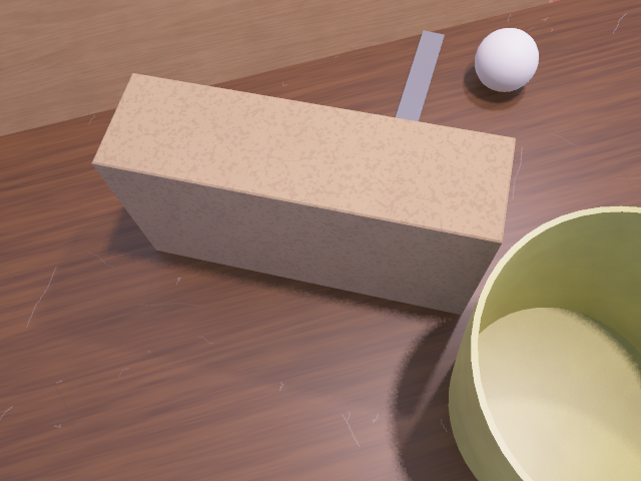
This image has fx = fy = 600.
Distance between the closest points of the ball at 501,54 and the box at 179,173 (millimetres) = 97
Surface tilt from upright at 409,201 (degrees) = 90
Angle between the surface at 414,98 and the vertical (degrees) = 90
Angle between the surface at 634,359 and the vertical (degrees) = 90
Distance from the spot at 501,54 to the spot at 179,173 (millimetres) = 220
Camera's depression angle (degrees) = 66
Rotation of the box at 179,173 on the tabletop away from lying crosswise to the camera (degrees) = 14
